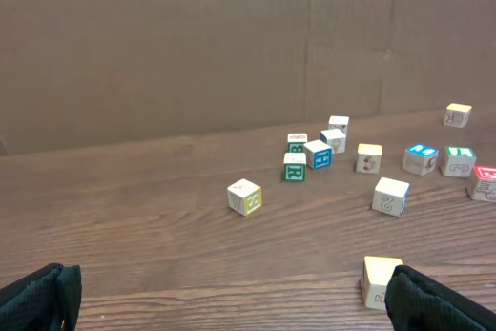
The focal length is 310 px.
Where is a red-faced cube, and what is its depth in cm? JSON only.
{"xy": [489, 181], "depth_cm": 34.9}
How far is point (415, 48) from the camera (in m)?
0.554
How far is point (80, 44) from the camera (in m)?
0.565
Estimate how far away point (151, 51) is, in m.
0.566
